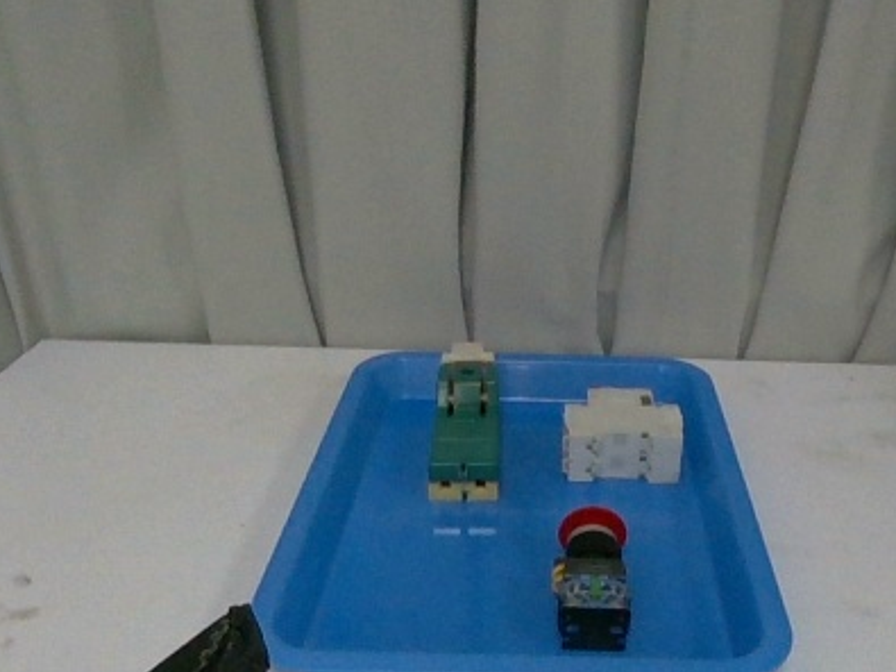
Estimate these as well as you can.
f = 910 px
Input: If you read the photo like a line of English text, does the white blocky component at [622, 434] come before or after the middle?
Output: after
Input: Does the white blocky component lie within pixel columns 0 to width / 2?
Output: no
